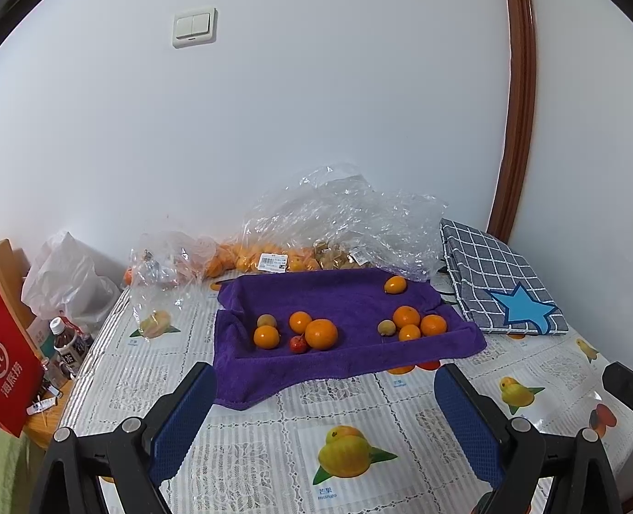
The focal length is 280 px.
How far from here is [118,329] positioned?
1.229ft

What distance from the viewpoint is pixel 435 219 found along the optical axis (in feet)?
1.617

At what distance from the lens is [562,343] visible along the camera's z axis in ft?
1.166

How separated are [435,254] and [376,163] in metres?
0.251

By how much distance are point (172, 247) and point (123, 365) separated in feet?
0.747

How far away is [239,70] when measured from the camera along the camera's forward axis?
47.1cm

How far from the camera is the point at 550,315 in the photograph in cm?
39.7

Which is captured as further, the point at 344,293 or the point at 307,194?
the point at 307,194

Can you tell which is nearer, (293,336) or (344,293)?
(293,336)

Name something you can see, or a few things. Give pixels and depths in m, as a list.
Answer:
- oranges (320,334): 0.352 m
- purple towel (331,290): 0.502 m
- fruit-print tablecloth (248,432): 0.247 m

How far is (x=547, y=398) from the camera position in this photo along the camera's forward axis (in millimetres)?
254

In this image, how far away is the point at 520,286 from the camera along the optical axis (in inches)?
19.22

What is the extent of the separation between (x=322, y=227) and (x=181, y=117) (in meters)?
0.391

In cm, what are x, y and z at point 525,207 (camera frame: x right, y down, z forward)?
(58.5, -15.7, 63.1)

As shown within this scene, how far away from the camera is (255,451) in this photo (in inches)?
8.90

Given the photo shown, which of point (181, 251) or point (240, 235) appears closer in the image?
point (181, 251)

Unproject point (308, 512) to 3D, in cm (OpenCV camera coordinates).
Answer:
(-1.0, 21.8, 16.9)

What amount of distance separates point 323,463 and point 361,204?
1.579 feet
